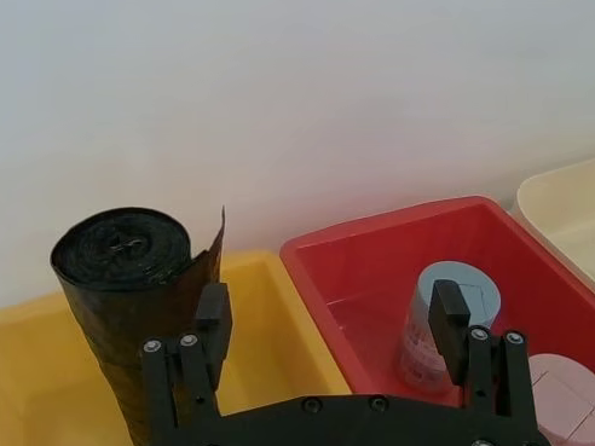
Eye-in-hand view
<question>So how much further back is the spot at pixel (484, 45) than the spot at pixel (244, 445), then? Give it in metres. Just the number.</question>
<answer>0.235</answer>
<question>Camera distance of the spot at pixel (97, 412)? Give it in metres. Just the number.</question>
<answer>0.305</answer>
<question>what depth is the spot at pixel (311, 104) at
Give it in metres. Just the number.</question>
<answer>0.317</answer>
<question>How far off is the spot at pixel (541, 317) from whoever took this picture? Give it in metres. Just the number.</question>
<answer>0.349</answer>
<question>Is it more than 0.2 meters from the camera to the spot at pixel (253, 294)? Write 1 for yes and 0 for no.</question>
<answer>1</answer>
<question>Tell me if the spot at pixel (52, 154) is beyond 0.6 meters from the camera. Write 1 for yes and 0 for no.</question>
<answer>0</answer>
